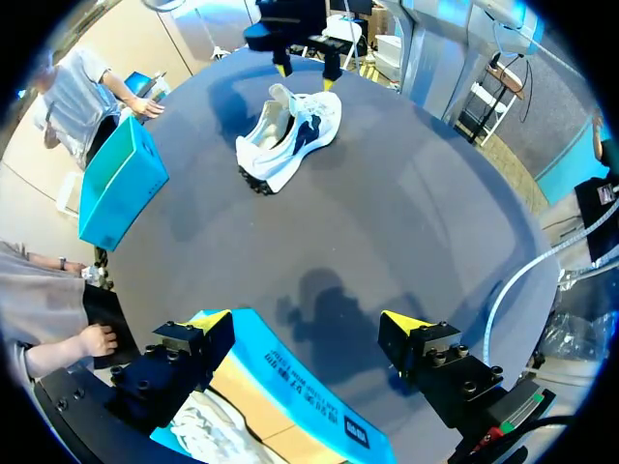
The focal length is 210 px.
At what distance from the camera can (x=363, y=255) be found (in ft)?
1.082

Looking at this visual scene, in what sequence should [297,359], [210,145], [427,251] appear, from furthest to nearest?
1. [210,145]
2. [427,251]
3. [297,359]

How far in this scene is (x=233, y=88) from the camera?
54.2 centimetres

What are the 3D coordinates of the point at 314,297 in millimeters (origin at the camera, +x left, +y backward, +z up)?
(-11, -319, -98)

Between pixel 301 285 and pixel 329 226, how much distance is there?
0.111m

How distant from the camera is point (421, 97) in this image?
0.607 m

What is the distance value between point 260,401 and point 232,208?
1.117 feet

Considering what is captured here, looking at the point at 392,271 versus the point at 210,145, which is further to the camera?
the point at 210,145

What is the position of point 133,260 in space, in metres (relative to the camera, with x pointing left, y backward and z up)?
(0.451, -0.386, -0.062)

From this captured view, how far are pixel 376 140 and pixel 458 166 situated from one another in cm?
20.8

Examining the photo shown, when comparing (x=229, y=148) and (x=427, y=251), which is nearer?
(x=427, y=251)

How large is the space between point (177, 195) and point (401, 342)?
518 mm

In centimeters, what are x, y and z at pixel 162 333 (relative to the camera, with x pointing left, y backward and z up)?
(5.9, -6.0, -3.9)

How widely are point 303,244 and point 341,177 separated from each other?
14.9 centimetres

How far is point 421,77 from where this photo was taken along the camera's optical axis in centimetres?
52.5

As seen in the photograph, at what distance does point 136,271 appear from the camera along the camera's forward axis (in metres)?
0.375

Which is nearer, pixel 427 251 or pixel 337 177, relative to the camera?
pixel 427 251

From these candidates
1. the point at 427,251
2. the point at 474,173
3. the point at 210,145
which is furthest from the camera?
the point at 210,145

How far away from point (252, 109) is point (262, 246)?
15.74 inches

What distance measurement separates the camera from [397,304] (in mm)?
299

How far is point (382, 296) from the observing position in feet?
1.004

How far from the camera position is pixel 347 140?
15.94 inches

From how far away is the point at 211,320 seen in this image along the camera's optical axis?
88 millimetres
